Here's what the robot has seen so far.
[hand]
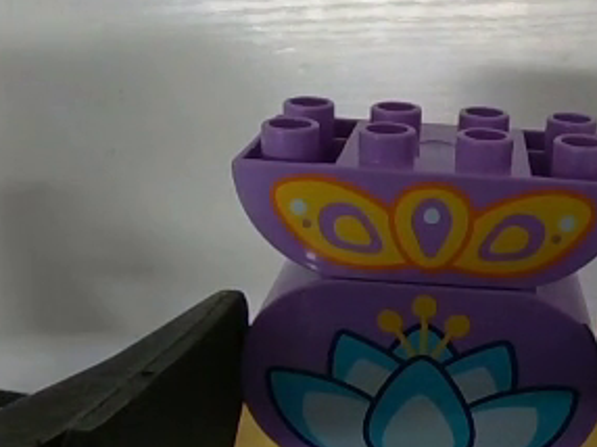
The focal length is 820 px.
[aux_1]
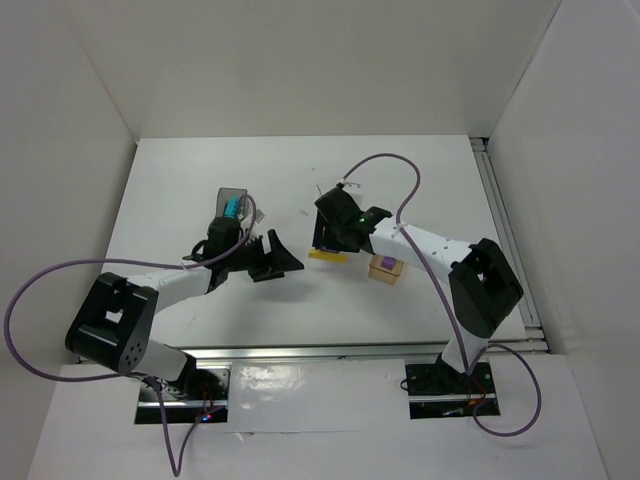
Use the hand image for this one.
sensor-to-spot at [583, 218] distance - 12.1 cm
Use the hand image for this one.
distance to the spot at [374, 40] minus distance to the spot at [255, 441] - 7.1 cm
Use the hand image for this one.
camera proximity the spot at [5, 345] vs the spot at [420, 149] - the spot at [420, 149]
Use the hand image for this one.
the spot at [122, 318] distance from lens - 28.8 cm
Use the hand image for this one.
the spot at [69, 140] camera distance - 27.7 cm
